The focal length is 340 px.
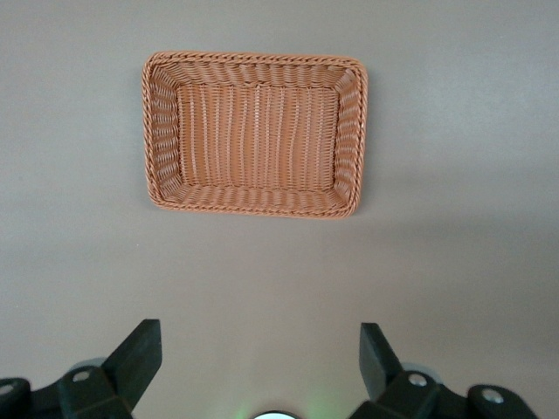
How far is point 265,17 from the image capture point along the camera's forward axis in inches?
21.61

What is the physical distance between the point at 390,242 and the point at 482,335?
0.258m

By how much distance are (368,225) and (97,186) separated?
1.641ft

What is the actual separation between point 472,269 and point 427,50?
1.275ft

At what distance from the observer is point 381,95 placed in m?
0.562

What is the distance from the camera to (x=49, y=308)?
67.5 centimetres

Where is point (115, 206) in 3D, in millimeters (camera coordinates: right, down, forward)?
(-309, -13, 626)

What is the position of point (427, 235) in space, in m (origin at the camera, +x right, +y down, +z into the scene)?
(0.260, 0.039, 0.605)

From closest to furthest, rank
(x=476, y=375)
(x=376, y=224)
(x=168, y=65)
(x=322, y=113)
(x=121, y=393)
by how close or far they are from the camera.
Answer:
(x=121, y=393), (x=168, y=65), (x=322, y=113), (x=376, y=224), (x=476, y=375)

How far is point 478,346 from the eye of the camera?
0.640 metres

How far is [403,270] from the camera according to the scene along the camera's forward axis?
2.032 feet

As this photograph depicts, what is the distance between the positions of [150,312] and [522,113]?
0.758 metres

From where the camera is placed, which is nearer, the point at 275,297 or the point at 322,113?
the point at 322,113

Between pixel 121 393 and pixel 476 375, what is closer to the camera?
pixel 121 393

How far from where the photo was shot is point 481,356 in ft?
2.110

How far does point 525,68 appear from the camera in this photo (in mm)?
542

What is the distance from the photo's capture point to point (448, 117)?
1.849ft

